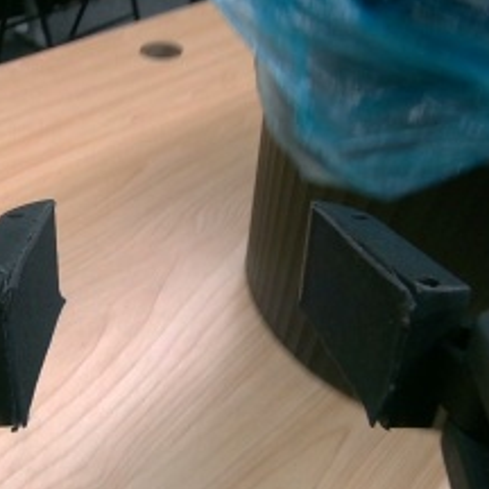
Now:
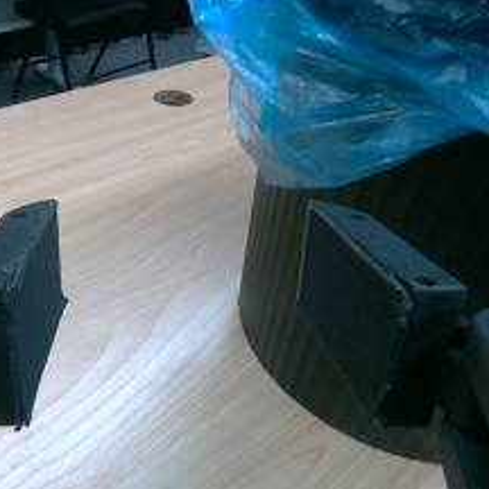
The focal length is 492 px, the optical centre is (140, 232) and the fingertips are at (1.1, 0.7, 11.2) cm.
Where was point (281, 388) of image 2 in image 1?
[299, 362]
